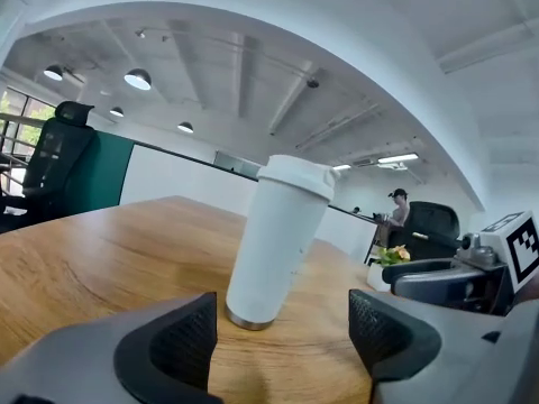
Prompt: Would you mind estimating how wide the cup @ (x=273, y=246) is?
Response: The breadth of the cup @ (x=273, y=246) is about 7.5 cm.

